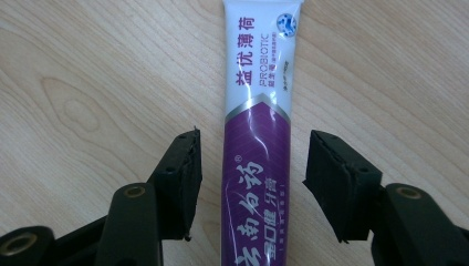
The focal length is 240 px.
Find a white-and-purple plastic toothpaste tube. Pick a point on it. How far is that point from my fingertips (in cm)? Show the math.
Where the fingertips would meet: pixel (252, 151), depth ≈ 11.2 cm
White-and-purple plastic toothpaste tube: pixel (262, 20), depth ≈ 12.7 cm
Forward = object depth - fingertip depth = 12.7 - 11.2 = 1.5 cm
Right of the fingertips ≈ 0.6 cm
Down from the fingertips ≈ -6.8 cm
Total distance = sqrt(forward^2 + right^2 + down^2) = sqrt(1.5^2 + 0.6^2 + (-6.8)^2) = 7.0 cm
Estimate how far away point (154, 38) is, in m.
0.141
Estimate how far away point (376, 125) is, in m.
0.138
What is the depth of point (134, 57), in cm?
14.1
